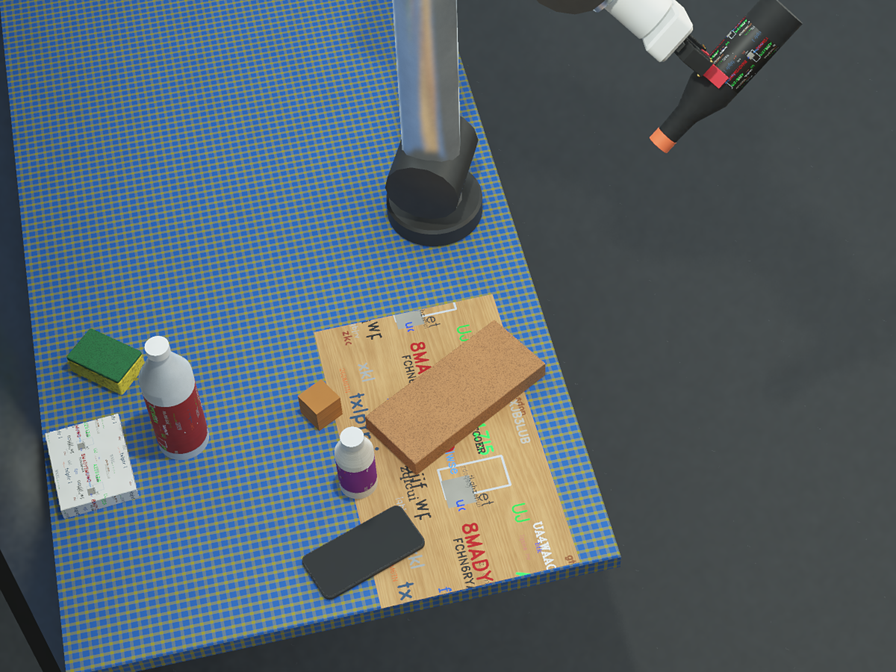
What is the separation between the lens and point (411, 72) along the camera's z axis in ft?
7.393

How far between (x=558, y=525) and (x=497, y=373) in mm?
232

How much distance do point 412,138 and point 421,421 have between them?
391 millimetres

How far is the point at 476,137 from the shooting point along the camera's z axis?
2.463 m

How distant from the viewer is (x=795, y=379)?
3.217 m

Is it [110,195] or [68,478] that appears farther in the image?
[110,195]

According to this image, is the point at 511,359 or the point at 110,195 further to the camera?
the point at 110,195

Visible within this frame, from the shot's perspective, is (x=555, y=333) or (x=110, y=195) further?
(x=555, y=333)

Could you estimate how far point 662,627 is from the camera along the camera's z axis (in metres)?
2.928

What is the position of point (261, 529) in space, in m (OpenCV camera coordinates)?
(-0.240, 0.249, 2.228)

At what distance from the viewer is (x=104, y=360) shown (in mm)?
2352

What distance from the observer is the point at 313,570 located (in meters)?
2.180

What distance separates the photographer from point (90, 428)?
2.302 m

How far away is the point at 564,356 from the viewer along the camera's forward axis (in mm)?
3267

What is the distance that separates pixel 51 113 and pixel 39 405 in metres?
0.551

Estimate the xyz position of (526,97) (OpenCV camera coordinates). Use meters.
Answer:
(0.166, -0.506, 3.667)

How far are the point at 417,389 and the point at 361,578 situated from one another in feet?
0.922
